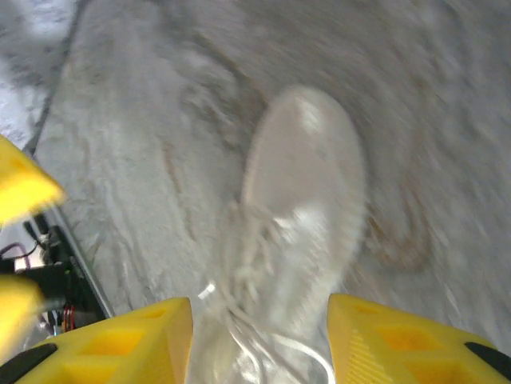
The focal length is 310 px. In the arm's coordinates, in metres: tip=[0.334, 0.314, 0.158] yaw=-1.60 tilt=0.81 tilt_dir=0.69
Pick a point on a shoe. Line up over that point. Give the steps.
Shoe: at (290, 238)
Spot straight below the gripper: (381, 266)
Error right in the image ≈ -0.051 m
Error up in the image ≈ 0.021 m
Image right, in the arm's axes = (cos(yaw), sin(yaw)) = (cos(-1.60), sin(-1.60)) = (-0.029, -1.000)
Image up, in the arm's axes = (-sin(yaw), cos(yaw)) = (1.000, -0.029)
Move = error right · image right + error up · image up = -0.051 · (-0.029, -1.000) + 0.021 · (1.000, -0.029) = (0.022, 0.050) m
Target = tip + move = (0.334, 0.314) + (0.022, 0.050) = (0.356, 0.364) m
Length of the move = √(0.022² + 0.050²) = 0.055 m
Lined up before moving (within 0.02 m)? 0.055 ≥ 0.02, so no
